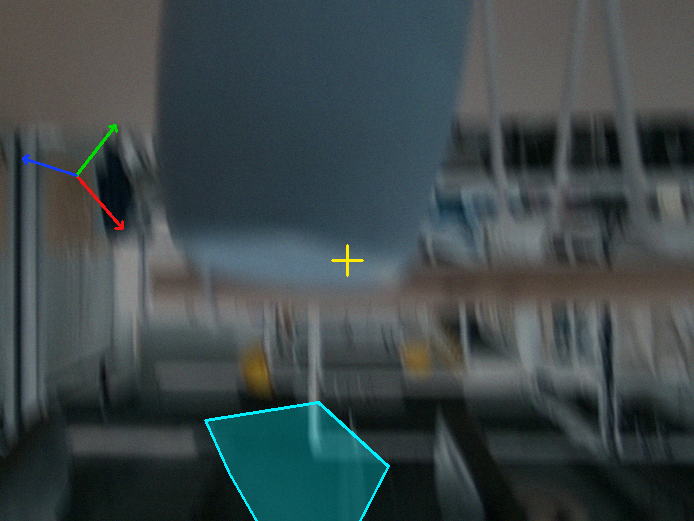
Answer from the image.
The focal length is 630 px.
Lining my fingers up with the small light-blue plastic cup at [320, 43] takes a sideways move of 1.6 centimeters to the right.
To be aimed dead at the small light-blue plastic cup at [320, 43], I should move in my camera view up.
